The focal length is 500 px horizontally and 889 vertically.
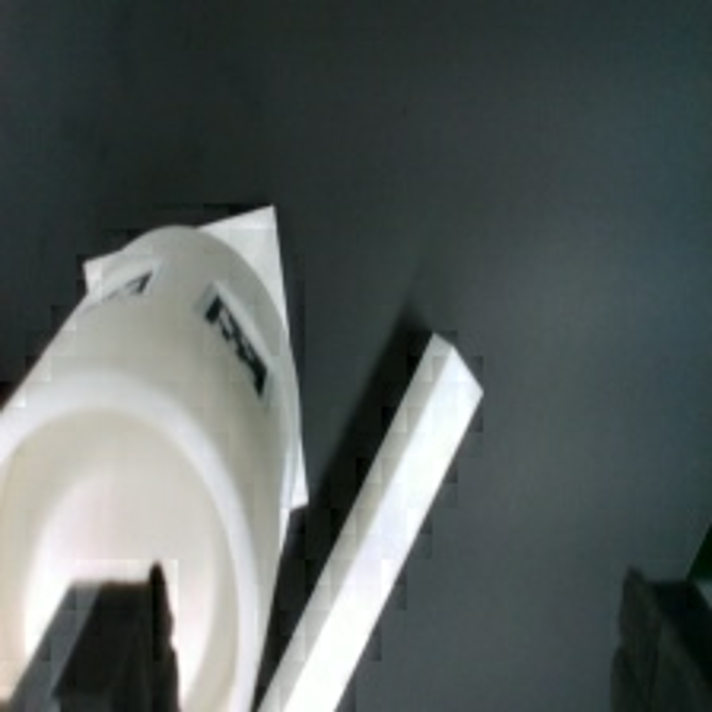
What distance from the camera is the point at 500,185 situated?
0.266 m

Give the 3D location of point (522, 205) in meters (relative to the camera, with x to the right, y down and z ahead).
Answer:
(0.087, -0.044, 0.269)

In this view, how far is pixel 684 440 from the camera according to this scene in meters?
0.298

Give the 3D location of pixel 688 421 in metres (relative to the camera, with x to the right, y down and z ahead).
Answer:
(0.193, 0.024, 0.297)

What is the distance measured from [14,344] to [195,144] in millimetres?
99

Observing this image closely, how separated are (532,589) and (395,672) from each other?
0.273 ft

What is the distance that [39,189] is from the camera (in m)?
0.231

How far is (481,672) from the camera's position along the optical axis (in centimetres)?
28.9

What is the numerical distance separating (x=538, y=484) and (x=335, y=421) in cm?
11.8

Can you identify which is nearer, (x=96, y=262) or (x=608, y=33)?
(x=96, y=262)

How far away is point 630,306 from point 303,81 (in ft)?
0.637

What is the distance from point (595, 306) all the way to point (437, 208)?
0.097 metres

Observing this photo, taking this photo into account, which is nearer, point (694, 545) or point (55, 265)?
point (55, 265)

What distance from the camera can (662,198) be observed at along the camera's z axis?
0.925ft

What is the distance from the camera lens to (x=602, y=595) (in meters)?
0.298

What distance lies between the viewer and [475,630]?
0.286 metres

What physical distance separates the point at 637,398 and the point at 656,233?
0.176 feet

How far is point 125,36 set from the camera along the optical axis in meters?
0.232

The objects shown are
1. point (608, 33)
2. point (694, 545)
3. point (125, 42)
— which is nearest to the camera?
point (125, 42)

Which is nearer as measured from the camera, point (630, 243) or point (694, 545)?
point (630, 243)

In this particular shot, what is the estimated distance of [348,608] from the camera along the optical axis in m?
0.240

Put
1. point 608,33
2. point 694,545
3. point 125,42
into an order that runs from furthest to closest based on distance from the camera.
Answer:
1. point 694,545
2. point 608,33
3. point 125,42

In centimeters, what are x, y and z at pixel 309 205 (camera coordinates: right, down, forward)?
(-2.6, -4.1, 25.2)
